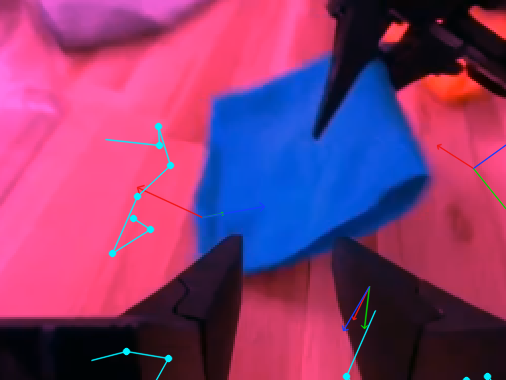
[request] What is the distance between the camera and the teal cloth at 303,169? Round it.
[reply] 24 cm
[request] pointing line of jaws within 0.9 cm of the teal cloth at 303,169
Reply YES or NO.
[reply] NO
